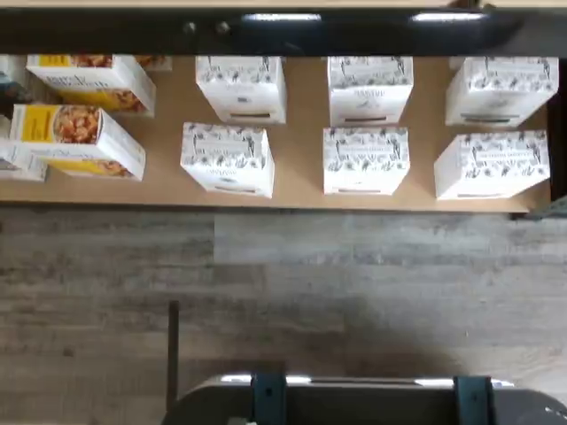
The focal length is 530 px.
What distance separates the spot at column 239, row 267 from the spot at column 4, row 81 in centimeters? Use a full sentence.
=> The spot at column 239, row 267 and the spot at column 4, row 81 are 49.3 cm apart.
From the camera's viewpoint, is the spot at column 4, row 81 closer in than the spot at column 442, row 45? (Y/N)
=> N
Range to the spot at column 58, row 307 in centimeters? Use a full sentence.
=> The estimated depth of the spot at column 58, row 307 from the camera is 102.5 cm.
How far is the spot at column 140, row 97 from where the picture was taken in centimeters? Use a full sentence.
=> The camera is separated from the spot at column 140, row 97 by 92.0 cm.
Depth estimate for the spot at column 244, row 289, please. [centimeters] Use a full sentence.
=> The depth of the spot at column 244, row 289 is 100.8 cm.
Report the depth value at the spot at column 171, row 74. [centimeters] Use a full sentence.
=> The camera is separated from the spot at column 171, row 74 by 100.7 cm.
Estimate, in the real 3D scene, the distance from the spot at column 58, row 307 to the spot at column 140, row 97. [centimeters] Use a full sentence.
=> The 3D distance between the spot at column 58, row 307 and the spot at column 140, row 97 comes to 43.2 cm.
